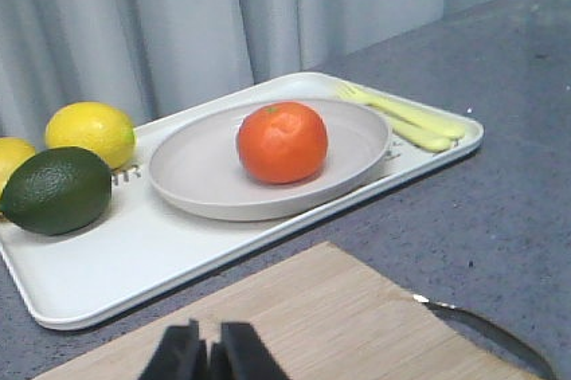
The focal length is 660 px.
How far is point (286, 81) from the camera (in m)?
0.713
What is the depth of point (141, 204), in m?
0.538
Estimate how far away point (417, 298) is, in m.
0.375
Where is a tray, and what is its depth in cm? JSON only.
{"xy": [148, 246], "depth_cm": 48.0}
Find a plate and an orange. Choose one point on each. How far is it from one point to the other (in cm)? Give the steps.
Plate: at (196, 172), depth: about 57.3 cm
Orange: at (282, 141), depth: about 48.4 cm
Offset across the image: about 6.7 cm
Depth offset = 57.3 - 48.4 = 8.9 cm
Straight-line distance = sqrt(offset across the image^2 + depth offset^2) = sqrt(6.7^2 + 8.9^2) = 11.1 cm
